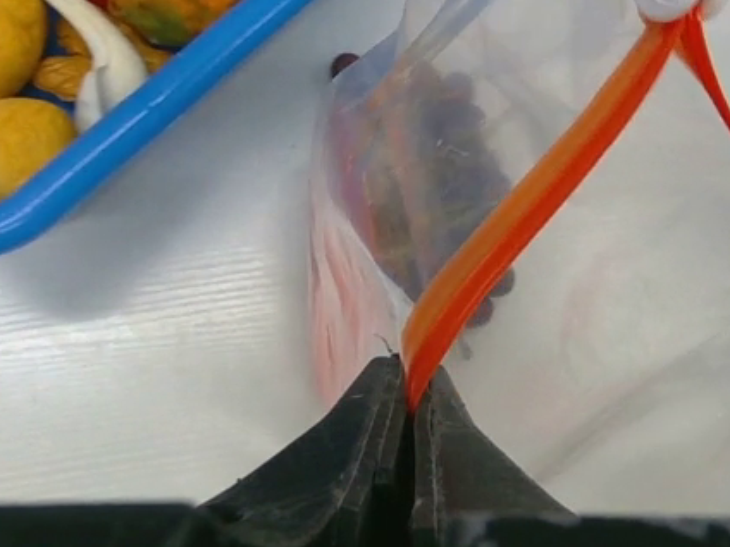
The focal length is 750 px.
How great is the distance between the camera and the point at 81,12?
1.235 feet

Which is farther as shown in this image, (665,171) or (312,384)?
(665,171)

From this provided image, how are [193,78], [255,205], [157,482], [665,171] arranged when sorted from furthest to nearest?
[665,171]
[255,205]
[157,482]
[193,78]

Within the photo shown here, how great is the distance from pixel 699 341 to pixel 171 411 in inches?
12.83

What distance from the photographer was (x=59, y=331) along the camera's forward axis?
1.319 feet

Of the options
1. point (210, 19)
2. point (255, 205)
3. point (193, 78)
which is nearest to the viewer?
point (193, 78)

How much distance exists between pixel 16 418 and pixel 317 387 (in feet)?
0.499

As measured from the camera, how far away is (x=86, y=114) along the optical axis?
357 mm

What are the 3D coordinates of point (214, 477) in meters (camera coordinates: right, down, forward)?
(-0.079, 0.109, 0.404)

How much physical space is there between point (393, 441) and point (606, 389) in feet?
1.244

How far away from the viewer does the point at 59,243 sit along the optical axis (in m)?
0.409

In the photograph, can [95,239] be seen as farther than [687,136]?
No

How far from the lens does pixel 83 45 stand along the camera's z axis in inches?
15.52

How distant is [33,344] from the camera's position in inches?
15.70

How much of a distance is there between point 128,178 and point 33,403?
0.418ft

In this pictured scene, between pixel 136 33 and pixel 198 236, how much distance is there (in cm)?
10.9

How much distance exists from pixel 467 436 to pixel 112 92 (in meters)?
0.321

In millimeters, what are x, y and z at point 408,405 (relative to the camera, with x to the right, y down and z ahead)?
(7, 21, 116)

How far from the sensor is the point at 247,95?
44.0 centimetres

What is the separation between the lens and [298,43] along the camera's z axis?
17.77 inches

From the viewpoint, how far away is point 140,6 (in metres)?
0.361

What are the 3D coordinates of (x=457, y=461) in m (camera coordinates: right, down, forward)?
(0.011, 0.023, 0.090)

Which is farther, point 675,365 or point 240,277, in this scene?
point 675,365
